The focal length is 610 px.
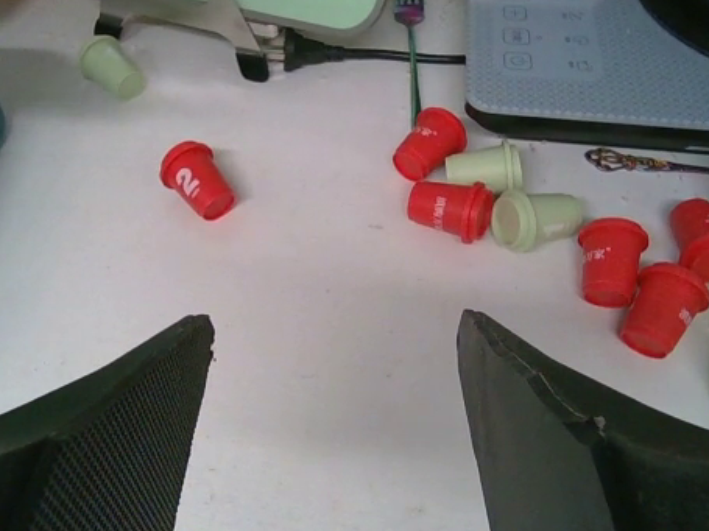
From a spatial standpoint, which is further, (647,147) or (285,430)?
(647,147)

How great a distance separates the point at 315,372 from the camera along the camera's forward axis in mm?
320

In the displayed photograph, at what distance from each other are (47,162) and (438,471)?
1.051 ft

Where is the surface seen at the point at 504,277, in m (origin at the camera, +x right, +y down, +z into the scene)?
(0.085, 0.007, 0.352)

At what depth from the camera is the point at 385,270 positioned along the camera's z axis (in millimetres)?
356

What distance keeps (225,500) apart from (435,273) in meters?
0.166

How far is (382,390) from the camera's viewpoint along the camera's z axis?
0.315 metres

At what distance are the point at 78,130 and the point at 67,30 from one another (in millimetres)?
125

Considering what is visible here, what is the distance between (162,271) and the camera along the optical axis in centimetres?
35.6

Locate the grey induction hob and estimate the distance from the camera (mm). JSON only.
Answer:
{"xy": [580, 22], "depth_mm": 408}

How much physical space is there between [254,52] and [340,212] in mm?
151

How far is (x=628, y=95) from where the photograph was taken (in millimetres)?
368

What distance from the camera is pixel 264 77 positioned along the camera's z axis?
44.7 centimetres

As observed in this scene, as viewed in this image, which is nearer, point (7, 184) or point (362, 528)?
point (362, 528)

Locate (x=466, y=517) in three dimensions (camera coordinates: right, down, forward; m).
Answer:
(0.051, 0.115, 0.280)

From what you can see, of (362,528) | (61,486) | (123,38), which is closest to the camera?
(61,486)

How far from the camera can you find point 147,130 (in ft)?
1.388

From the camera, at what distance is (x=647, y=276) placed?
324 millimetres
